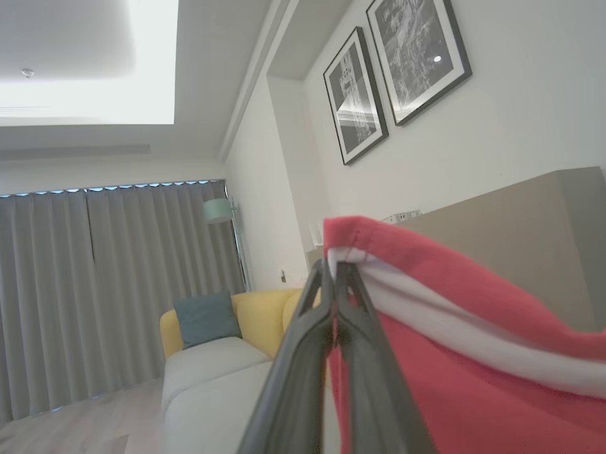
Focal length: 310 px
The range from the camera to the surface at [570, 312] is 26.3 inches.
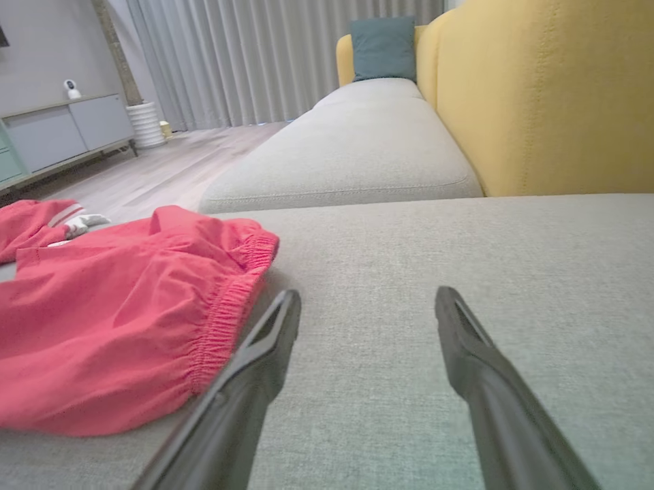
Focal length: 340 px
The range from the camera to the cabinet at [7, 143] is 81.5 inches.
